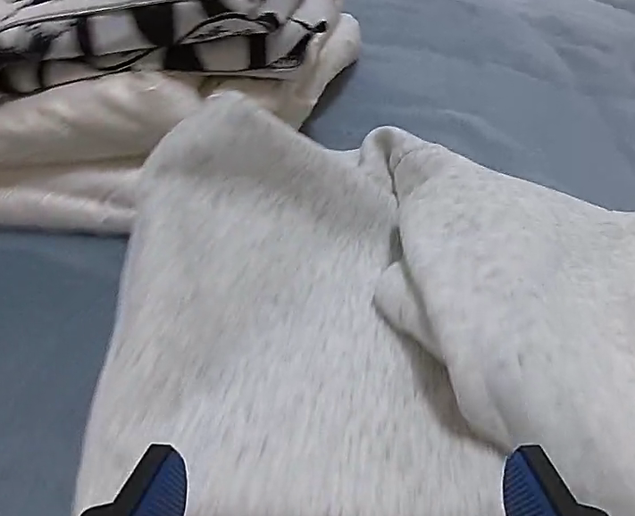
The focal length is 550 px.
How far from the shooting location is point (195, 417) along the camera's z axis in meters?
0.227

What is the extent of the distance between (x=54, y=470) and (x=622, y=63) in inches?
27.17

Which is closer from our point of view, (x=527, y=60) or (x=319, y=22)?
(x=319, y=22)

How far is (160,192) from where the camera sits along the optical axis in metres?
0.265

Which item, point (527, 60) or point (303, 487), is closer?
point (303, 487)

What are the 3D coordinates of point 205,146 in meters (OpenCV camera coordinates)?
(-0.057, -0.057, 0.274)

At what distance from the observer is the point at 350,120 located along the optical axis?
421 millimetres

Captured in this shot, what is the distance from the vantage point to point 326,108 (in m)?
0.430

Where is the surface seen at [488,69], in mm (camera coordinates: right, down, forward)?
(167, -191, 509)

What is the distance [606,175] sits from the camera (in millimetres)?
403

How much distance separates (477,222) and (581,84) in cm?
36.0

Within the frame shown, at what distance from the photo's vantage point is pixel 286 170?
289 millimetres

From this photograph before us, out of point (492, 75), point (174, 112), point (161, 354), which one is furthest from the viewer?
point (492, 75)

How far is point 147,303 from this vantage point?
0.778 ft

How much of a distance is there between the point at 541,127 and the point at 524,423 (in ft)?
1.080

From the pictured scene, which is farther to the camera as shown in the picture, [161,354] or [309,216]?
[309,216]

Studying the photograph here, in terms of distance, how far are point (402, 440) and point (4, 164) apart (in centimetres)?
28.2

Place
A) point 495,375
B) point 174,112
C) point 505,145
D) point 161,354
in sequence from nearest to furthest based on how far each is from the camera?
point 495,375 → point 161,354 → point 174,112 → point 505,145

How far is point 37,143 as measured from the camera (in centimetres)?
28.5

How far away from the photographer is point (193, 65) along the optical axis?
0.283 metres

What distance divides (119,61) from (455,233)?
0.651 feet

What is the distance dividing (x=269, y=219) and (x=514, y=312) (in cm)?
14.0

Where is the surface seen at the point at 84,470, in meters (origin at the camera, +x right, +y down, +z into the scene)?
(-0.097, 0.085, 0.200)
